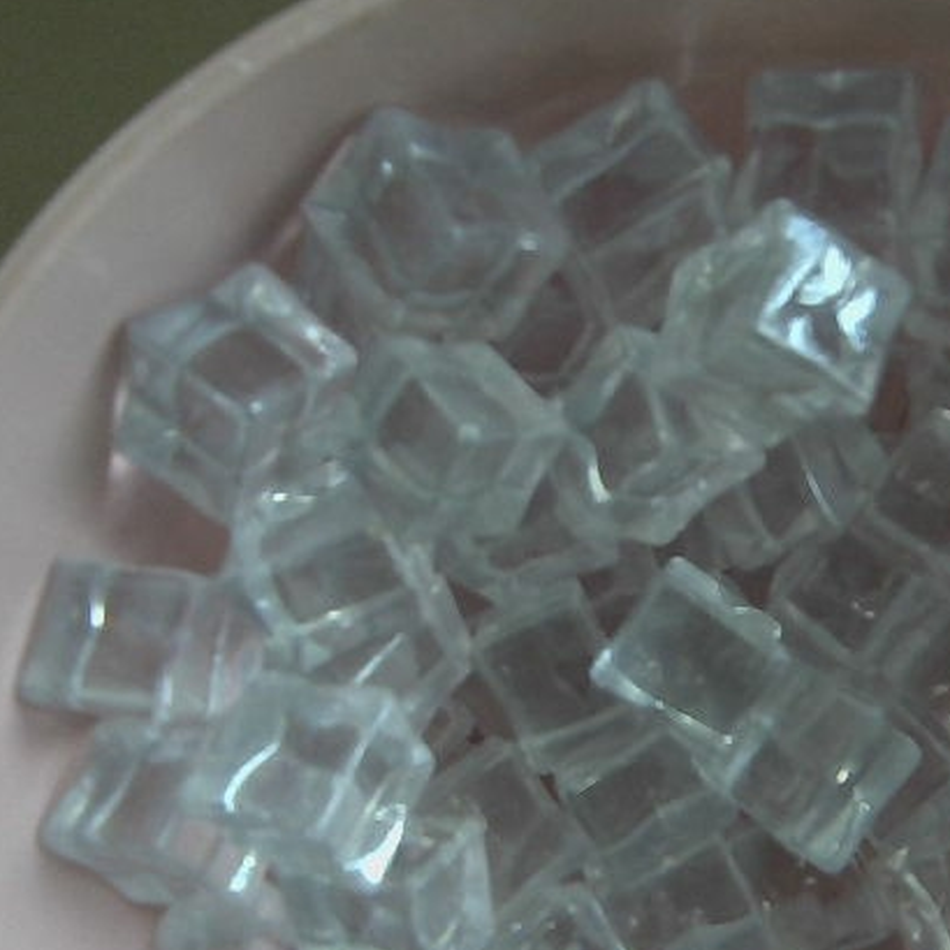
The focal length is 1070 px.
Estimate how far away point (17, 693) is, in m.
0.138
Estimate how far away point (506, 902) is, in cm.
17.4
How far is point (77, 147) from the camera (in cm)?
20.4
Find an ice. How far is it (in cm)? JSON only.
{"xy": [147, 642], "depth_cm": 14.3}
